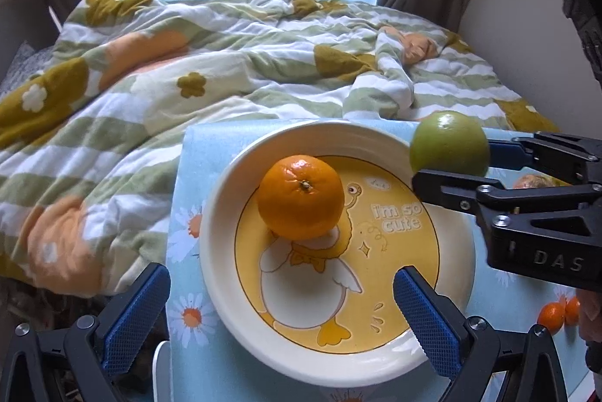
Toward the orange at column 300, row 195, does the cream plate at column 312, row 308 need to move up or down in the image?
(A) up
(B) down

(A) up

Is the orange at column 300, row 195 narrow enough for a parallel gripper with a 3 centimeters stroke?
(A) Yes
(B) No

(B) No

